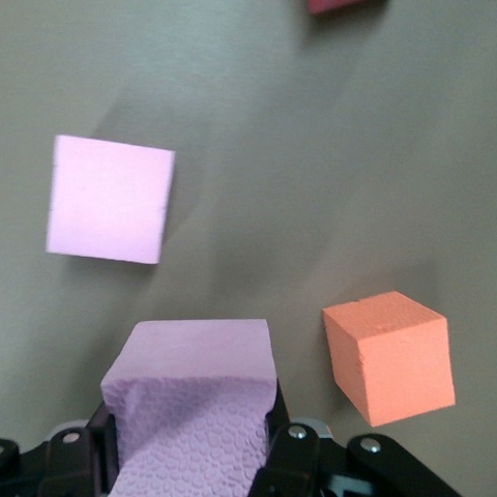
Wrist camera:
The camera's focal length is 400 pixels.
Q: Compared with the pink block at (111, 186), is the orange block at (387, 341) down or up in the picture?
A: Down
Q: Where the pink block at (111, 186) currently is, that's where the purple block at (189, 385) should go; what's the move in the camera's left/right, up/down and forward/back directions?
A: Left by 48 millimetres / up by 78 millimetres / forward by 82 millimetres
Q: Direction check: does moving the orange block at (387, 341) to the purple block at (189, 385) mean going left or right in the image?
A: Left
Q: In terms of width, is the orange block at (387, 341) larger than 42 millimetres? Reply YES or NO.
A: YES
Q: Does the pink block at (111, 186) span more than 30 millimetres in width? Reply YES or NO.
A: YES
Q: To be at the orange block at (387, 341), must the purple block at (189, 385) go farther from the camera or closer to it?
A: Farther
